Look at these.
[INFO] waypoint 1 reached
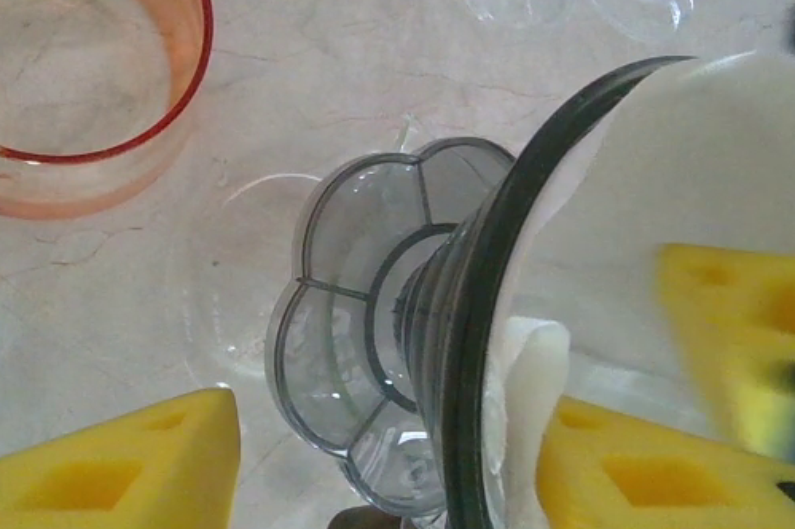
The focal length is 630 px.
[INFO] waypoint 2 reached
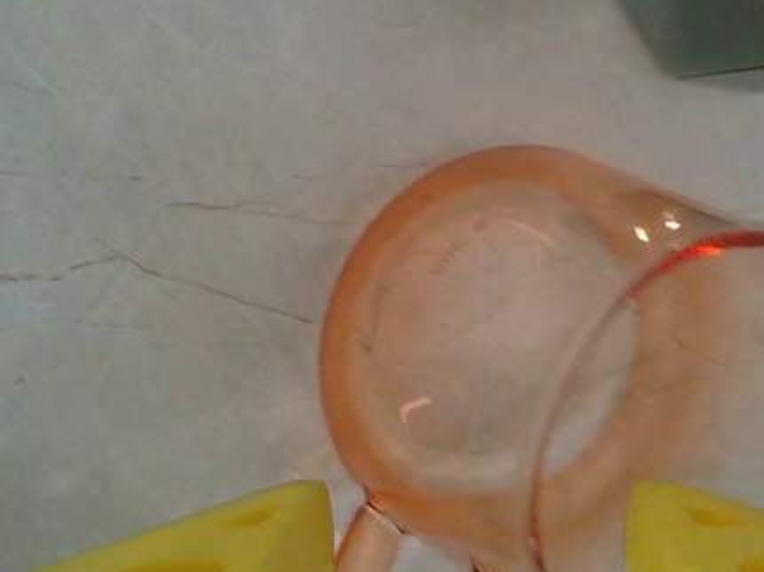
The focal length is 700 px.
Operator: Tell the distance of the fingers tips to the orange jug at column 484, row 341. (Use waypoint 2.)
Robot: 98 millimetres, roughly.
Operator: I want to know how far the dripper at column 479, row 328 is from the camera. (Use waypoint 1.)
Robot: That's 77 millimetres.
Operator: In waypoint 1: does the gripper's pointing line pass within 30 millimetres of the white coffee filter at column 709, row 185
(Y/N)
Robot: N
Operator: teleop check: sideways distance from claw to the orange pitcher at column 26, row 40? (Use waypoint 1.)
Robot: Roughly 120 millimetres left.
